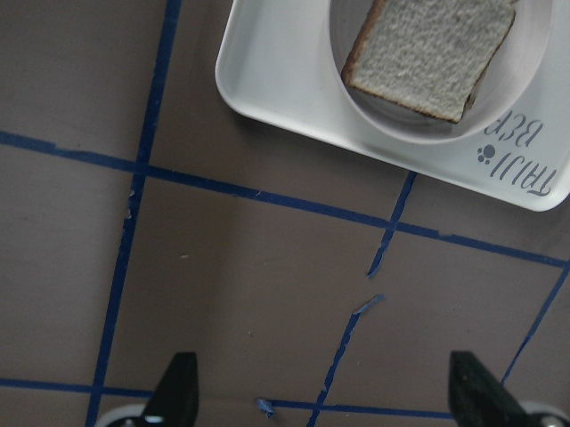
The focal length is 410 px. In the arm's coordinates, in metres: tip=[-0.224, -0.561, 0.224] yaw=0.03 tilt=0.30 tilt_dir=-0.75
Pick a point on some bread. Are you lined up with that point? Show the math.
Bread: pixel (420, 55)
Going straight down, the gripper lands at: (247, 202)
Error right in the picture ≈ 0.140 m
Error up in the picture ≈ 0.120 m
Picture right, in the arm's axes = (cos(yaw), sin(yaw)) = (cos(0.03), sin(0.03)) = (1.000, 0.030)
Picture up, in the arm's axes = (-sin(yaw), cos(yaw)) = (-0.030, 1.000)
Move = error right · picture right + error up · picture up = 0.140 · (1.000, 0.030) + 0.120 · (-0.030, 1.000) = (0.136, 0.124) m
New position = tip + move = (-0.224, -0.561) + (0.136, 0.124) = (-0.088, -0.437) m
Length of the move = √(0.136² + 0.124²) = 0.184 m
Lined up (within 0.02 m)? 0.184 ≥ 0.02, so no
